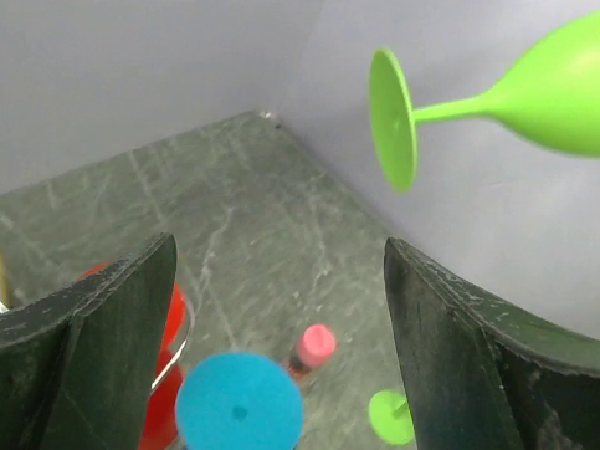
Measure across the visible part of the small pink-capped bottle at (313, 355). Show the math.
True span ≈ 3.9 cm
Endpoints: (297, 342), (323, 363)
Apparent span = √((323 - 297)² + (363 - 342)²) = 33 px
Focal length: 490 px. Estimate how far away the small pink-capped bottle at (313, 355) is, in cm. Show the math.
Distance from the camera = focal length × true span / apparent span = 490 × 3.9 / 33 = 57.9 cm
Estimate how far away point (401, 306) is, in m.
0.124
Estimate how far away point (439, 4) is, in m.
0.790
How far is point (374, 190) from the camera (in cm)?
100.1
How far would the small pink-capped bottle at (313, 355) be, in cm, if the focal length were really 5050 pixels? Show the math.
Distance from the camera = focal length × true span / apparent span = 5050 × 3.9 / 33 = 596.8 cm
